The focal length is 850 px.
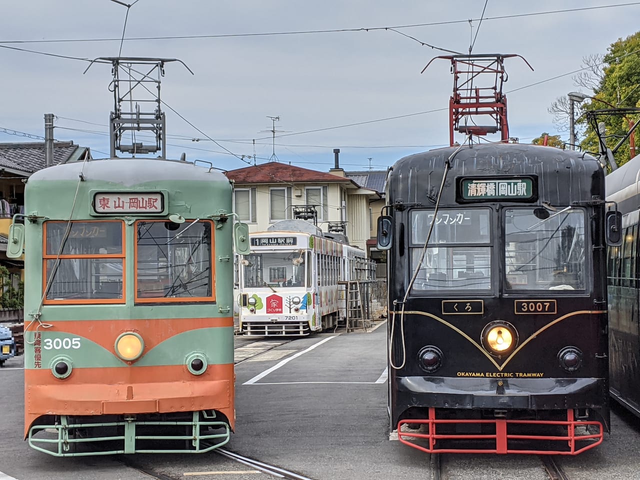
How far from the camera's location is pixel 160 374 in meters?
8.08

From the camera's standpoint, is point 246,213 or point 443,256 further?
point 246,213

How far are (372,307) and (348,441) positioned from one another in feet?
99.2

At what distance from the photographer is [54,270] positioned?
808 centimetres

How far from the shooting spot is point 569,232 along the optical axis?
779 cm

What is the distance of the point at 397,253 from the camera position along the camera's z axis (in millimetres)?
7957

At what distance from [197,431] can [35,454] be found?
79.7 inches

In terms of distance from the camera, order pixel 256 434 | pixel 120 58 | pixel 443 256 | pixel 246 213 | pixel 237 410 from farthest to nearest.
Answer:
pixel 246 213 > pixel 120 58 > pixel 237 410 > pixel 256 434 > pixel 443 256

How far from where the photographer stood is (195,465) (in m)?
8.23

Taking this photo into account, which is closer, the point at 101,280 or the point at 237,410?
the point at 101,280

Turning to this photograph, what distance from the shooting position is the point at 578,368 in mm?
7652

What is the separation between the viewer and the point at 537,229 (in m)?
7.83

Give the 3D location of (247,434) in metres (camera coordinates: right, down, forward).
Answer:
(-0.84, 2.24, 9.79)

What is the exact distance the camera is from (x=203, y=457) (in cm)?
858

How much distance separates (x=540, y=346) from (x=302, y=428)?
3.46 meters

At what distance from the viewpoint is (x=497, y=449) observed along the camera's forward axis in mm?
7734

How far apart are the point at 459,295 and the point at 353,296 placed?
21.7 m

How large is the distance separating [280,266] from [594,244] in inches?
667

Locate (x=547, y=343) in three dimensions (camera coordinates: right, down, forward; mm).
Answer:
(2076, 946, 7734)

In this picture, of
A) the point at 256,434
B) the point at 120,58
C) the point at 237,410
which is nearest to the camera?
the point at 256,434

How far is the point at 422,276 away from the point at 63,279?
3.41 metres

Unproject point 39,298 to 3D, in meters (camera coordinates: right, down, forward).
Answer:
(-2.66, 0.56, 8.05)

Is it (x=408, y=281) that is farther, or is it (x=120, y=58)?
(x=120, y=58)
